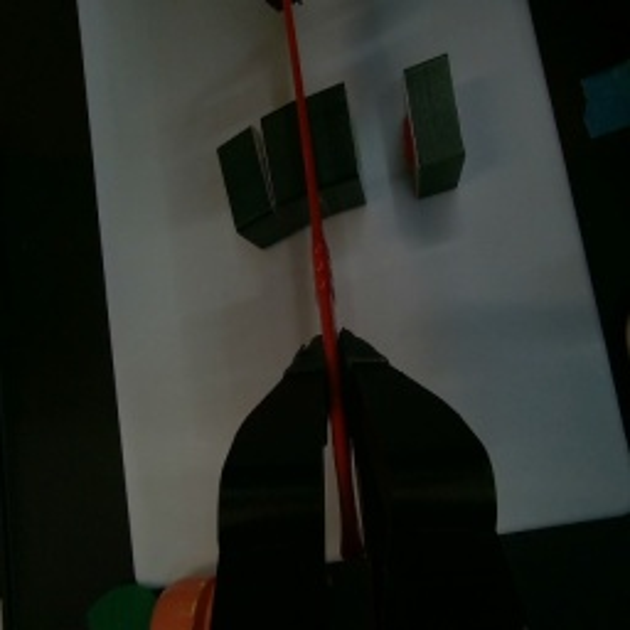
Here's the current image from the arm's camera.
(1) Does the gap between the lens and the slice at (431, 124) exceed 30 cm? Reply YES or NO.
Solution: NO.
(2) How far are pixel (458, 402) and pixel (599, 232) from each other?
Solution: 9.2 cm.
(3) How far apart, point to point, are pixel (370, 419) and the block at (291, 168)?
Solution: 11.8 cm.
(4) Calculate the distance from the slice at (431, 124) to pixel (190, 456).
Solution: 18.9 cm.
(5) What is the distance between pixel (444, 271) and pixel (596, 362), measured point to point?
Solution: 7.8 cm.
